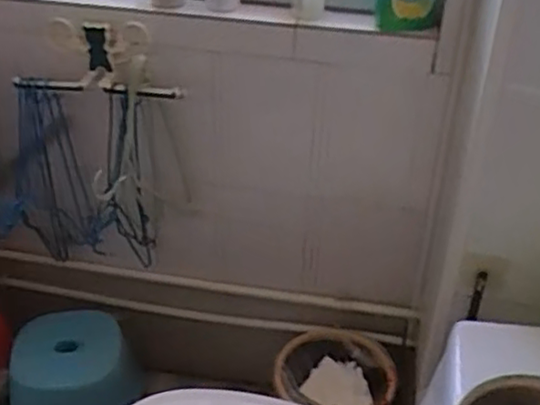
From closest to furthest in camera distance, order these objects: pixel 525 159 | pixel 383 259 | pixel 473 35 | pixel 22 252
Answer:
pixel 525 159 < pixel 473 35 < pixel 383 259 < pixel 22 252

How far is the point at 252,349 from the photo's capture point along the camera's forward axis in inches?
66.75

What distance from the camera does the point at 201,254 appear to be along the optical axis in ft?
5.10

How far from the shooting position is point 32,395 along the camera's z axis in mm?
1466

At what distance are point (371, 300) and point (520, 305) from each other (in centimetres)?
41.1

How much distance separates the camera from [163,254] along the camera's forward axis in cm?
156.8

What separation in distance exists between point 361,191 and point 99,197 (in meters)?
0.52

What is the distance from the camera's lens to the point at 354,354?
4.906 ft

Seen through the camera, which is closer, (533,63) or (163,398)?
(533,63)

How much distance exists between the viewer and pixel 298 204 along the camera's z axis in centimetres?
146.4

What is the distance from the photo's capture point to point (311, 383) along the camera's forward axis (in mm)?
1466

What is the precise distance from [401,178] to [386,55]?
253mm

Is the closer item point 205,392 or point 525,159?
point 525,159

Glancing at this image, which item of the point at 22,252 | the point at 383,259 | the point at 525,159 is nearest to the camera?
the point at 525,159

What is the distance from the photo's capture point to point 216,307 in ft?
5.45

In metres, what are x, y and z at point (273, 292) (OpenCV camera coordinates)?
(0.008, 0.205, 1.571)

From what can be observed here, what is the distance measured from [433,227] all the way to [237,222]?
41.2 cm

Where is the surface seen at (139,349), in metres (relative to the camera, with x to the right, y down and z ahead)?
(-0.333, 0.378, 1.774)

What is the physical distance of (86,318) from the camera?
57.59 inches

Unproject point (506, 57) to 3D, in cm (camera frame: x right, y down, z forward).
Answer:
(32.1, -19.6, 93.3)

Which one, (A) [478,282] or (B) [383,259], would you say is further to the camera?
(B) [383,259]

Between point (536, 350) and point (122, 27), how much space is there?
0.88 metres

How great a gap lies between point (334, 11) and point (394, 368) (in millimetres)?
740
